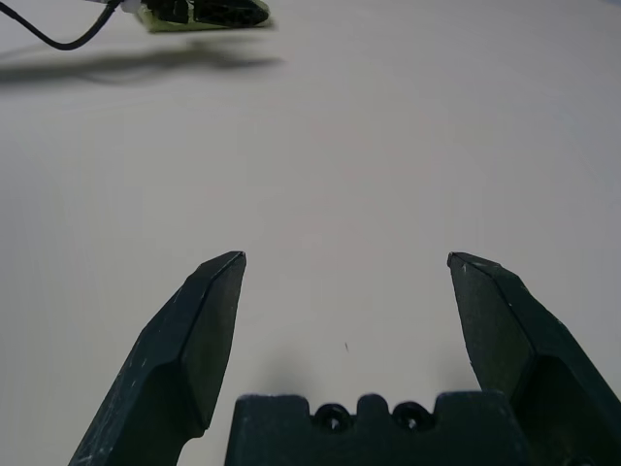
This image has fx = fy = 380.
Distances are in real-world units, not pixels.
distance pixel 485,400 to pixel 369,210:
18 centimeters
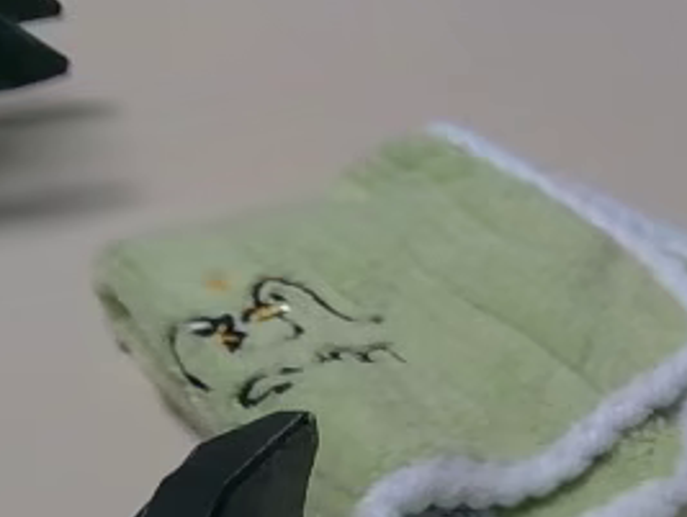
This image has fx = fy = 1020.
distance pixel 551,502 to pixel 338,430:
5 centimeters
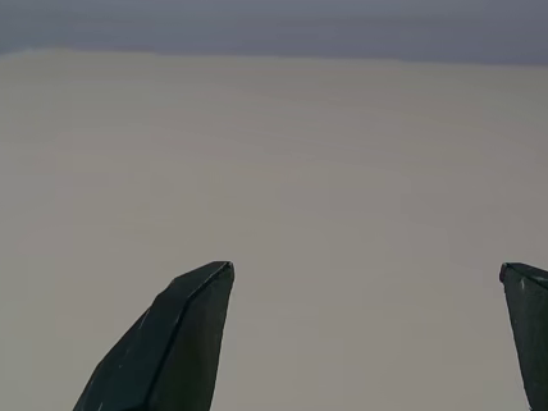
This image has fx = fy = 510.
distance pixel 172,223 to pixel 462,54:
70 centimeters
